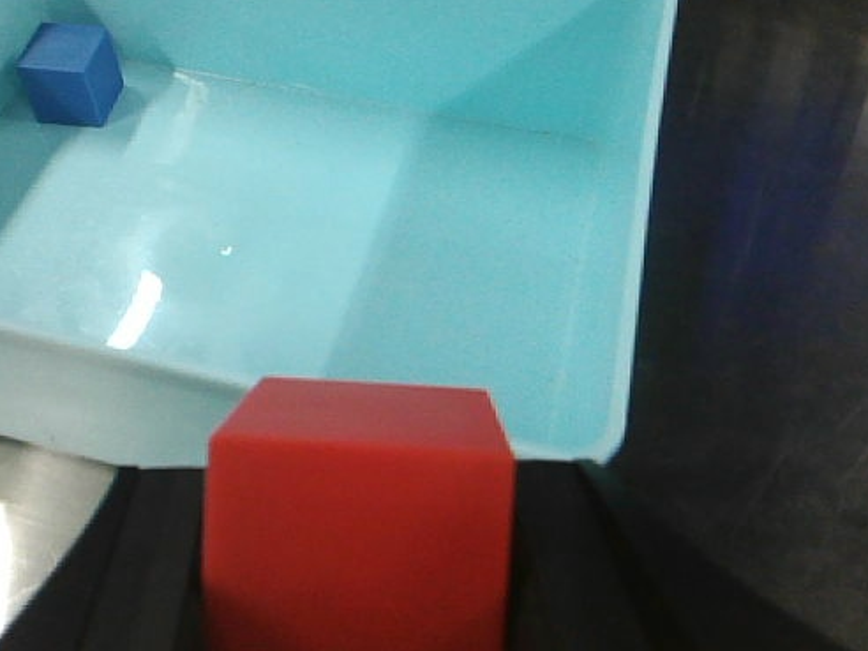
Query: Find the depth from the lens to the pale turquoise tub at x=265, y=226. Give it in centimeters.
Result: About 39.6 cm.
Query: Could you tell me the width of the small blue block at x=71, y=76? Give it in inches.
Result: About 1.9 in across.
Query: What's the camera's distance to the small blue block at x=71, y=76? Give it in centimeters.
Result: 41.6 cm.
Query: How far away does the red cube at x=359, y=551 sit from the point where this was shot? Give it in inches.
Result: Its depth is about 3.7 in.
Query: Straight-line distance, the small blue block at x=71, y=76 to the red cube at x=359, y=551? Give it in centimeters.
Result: Somewhere around 37.2 cm.
